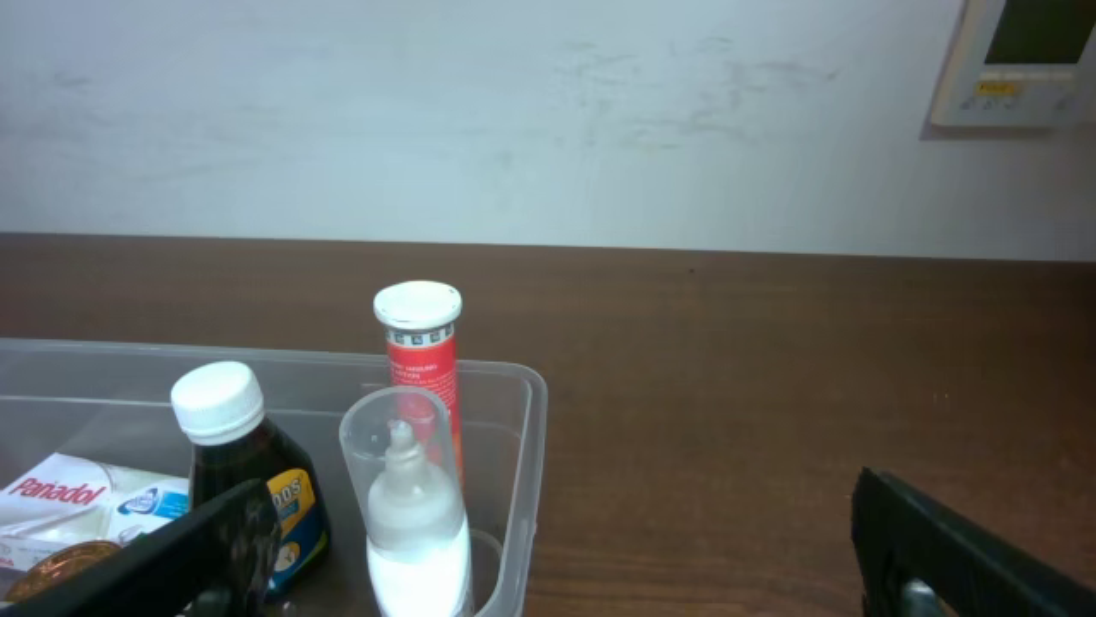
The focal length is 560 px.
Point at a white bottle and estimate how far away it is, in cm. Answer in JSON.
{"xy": [416, 521], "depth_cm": 15.9}
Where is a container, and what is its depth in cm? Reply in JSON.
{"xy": [86, 408], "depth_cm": 29.8}
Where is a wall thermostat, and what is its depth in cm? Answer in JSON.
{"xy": [1018, 79], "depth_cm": 49.1}
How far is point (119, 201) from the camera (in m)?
0.637
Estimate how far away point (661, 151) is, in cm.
56.6
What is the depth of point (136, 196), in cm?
63.4
